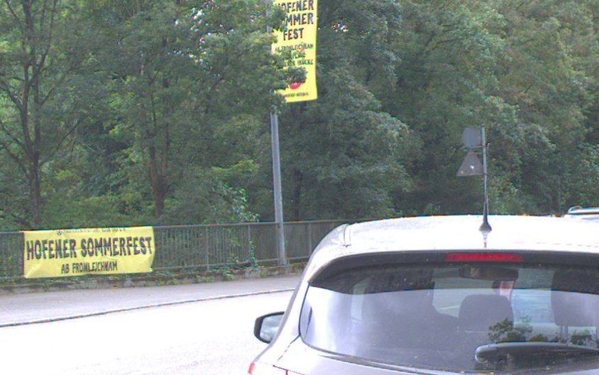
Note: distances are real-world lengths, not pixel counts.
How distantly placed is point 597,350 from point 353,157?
178ft

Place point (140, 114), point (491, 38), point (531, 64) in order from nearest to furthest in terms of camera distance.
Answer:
point (140, 114)
point (491, 38)
point (531, 64)

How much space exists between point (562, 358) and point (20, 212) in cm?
4531

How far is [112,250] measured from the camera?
47.9 meters

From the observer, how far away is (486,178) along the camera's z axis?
74.8 m

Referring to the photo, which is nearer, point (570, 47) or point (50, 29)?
point (50, 29)

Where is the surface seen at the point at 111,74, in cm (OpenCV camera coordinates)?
(-403, -240, 5193)

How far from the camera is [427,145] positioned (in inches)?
2600

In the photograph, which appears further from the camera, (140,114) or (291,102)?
(140,114)

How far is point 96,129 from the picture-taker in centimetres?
6002

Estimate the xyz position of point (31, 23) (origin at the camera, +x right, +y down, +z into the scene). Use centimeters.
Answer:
(-584, -354, 5278)

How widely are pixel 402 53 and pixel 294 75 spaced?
1191cm

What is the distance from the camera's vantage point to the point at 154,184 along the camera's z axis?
54.2m

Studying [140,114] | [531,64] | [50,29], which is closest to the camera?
[50,29]

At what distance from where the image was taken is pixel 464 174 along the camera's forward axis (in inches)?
2908

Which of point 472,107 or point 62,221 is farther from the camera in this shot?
point 472,107

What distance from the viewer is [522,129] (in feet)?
236

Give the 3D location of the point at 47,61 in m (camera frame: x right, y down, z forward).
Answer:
(-5.42, -2.69, 52.07)

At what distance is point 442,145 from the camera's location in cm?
6620

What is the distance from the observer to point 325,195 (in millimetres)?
62044

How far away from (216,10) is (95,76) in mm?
6685

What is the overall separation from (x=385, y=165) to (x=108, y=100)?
50.3 ft

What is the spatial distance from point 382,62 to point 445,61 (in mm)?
3380
